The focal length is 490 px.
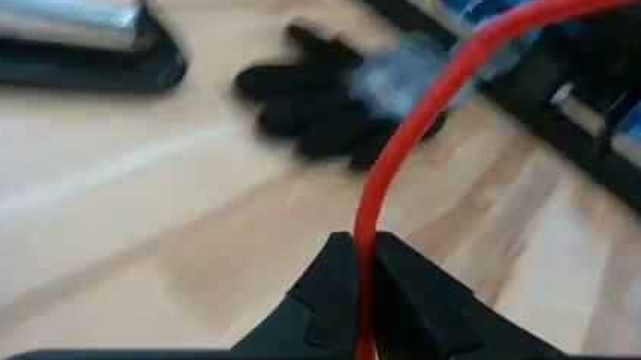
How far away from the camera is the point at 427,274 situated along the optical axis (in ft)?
0.268

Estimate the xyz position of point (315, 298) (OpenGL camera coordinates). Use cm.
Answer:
(-0.1, -1.8, -7.3)

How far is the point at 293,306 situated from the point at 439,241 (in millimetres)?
234

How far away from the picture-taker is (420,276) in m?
0.081

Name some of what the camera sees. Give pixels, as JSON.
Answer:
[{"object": "red wire", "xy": [382, 189]}]

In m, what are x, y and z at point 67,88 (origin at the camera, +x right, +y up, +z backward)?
(-0.130, 0.047, -0.245)

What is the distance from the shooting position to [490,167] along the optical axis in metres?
0.388

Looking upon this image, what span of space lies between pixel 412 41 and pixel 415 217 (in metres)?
0.214

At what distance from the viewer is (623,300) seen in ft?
1.099

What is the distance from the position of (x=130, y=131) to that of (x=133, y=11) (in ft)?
0.319

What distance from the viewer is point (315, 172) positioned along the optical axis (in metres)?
0.288

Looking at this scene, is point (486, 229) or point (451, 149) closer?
point (486, 229)

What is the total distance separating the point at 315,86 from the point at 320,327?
27.3cm

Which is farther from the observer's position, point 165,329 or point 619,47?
point 619,47

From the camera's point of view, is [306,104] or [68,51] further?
[306,104]

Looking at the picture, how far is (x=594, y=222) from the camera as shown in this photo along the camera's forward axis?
0.400 m

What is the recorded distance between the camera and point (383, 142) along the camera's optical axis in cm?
31.1

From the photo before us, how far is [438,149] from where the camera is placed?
0.371m
